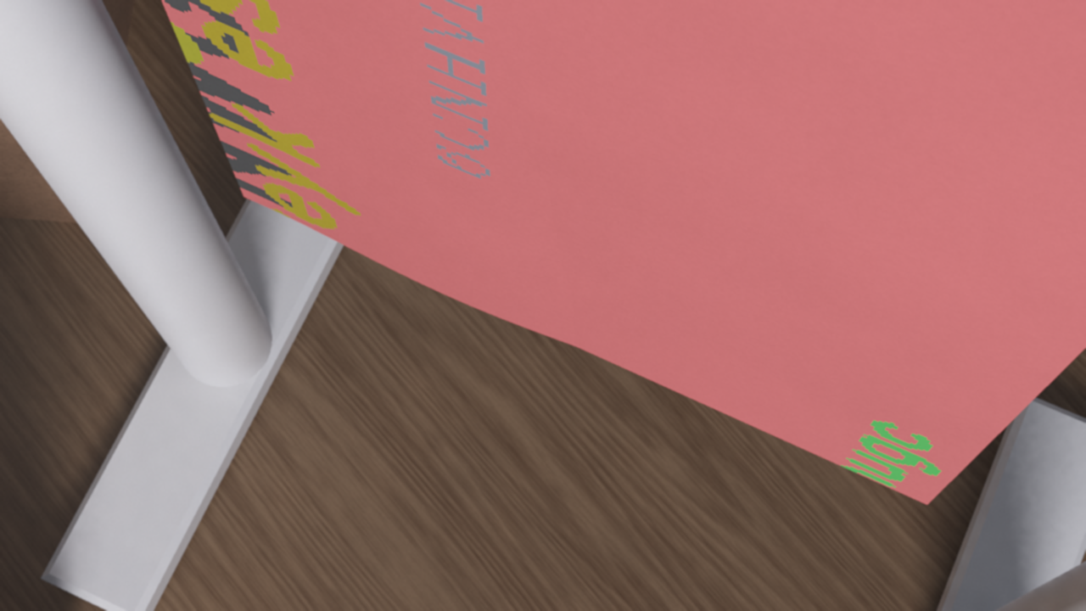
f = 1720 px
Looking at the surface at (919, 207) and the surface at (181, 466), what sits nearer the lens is the surface at (919, 207).
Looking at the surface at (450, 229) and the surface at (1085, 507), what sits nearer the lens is the surface at (450, 229).
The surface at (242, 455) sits 48.8 centimeters from the camera.
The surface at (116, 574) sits 46.5 centimeters from the camera.
